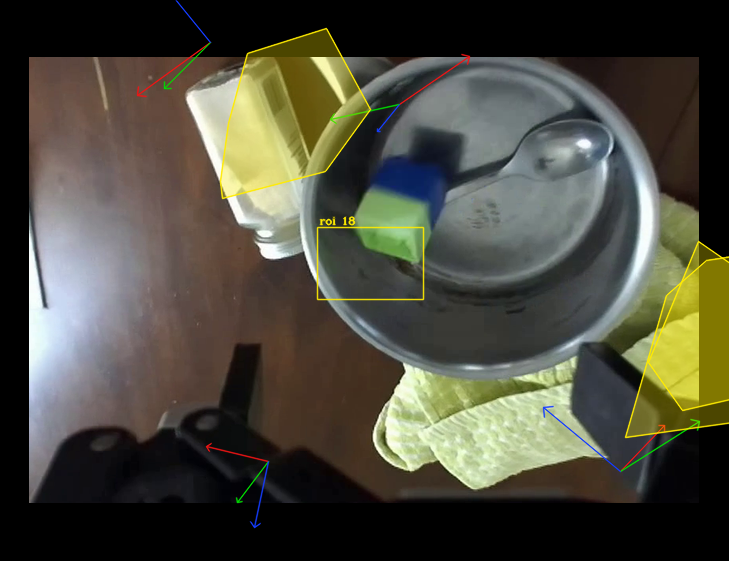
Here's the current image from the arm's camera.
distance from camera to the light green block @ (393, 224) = 28.5 centimetres
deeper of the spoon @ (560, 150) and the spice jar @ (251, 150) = the spice jar
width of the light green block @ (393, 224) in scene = 3.8 centimetres
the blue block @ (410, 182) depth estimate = 29.0 centimetres
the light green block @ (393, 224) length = 5.5 centimetres
